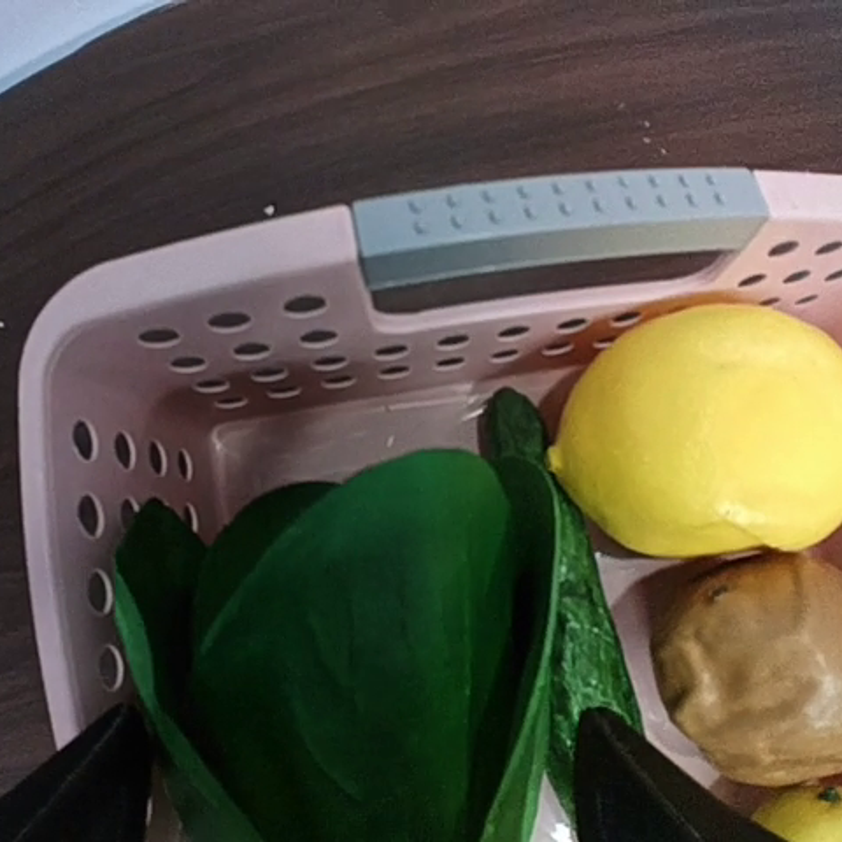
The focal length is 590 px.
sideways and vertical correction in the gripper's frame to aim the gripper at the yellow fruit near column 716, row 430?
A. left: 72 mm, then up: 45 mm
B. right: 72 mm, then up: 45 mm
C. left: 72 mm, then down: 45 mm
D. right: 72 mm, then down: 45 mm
B
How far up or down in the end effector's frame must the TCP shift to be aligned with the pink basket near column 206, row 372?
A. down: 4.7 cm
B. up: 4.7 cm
B
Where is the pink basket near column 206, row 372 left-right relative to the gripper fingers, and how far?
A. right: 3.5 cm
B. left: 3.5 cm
B
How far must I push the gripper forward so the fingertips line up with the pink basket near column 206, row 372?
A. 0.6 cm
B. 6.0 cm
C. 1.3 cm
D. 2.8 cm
B
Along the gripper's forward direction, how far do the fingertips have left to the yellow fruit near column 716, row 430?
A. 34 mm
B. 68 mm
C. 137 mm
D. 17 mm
A
